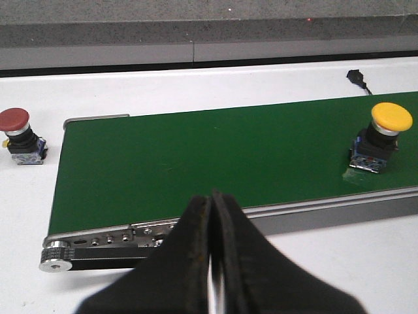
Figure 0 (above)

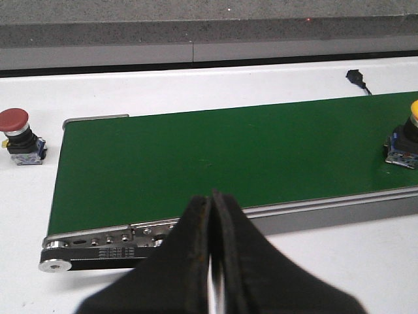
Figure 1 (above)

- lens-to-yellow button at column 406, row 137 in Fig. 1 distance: 35.4 cm
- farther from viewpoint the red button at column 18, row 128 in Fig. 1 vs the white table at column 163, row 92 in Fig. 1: the white table
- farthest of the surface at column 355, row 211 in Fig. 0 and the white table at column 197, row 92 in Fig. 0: the white table at column 197, row 92 in Fig. 0
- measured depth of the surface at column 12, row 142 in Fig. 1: 39.9 cm
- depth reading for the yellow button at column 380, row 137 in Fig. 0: 33.2 cm
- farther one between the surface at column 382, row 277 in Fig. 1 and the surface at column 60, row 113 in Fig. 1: the surface at column 60, row 113 in Fig. 1
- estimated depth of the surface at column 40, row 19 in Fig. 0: 49.1 cm
